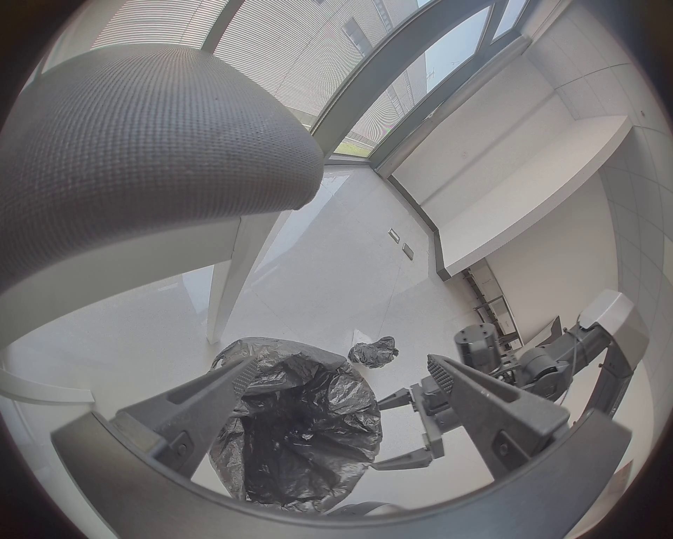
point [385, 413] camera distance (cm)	55
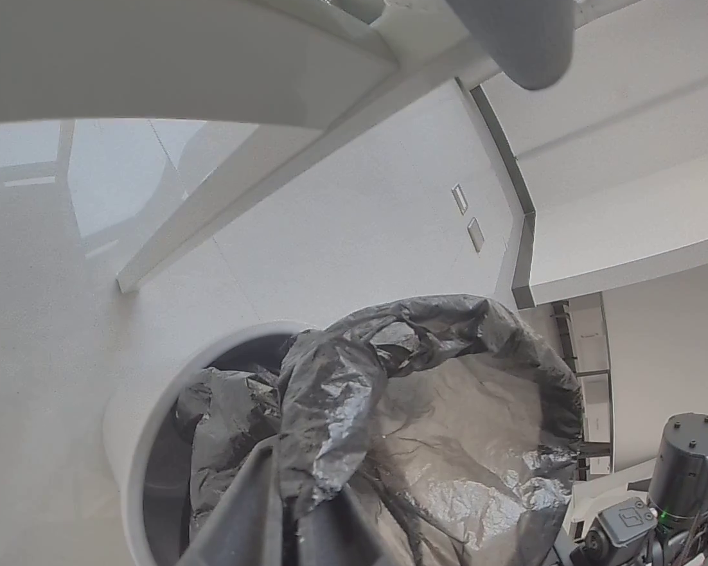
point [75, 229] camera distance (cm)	31
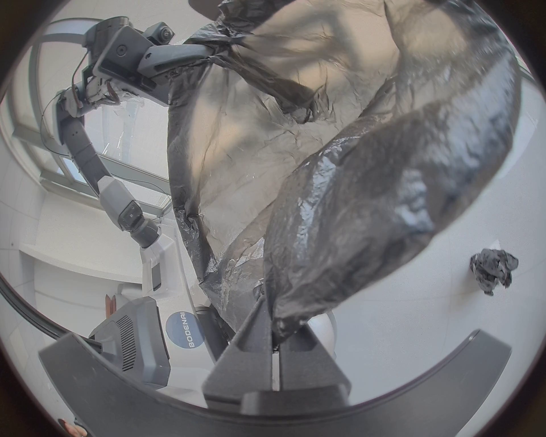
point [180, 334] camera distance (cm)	19
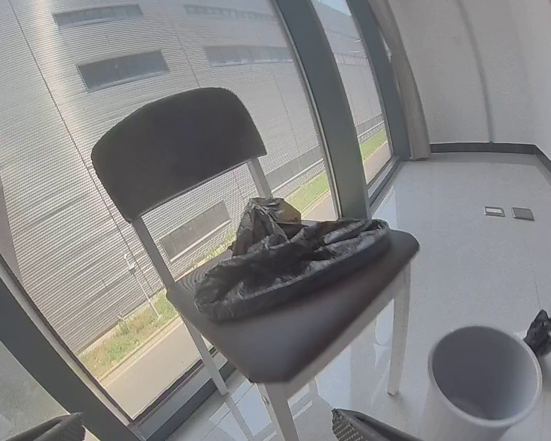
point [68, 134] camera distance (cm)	51
